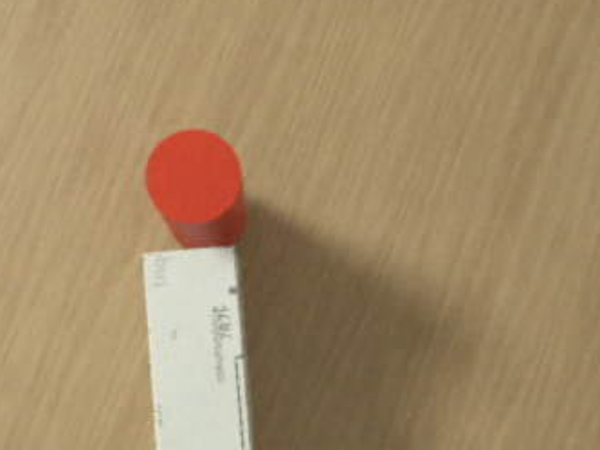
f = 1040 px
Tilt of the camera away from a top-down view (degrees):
10
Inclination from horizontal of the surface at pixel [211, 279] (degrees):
0
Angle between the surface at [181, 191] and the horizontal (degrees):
0
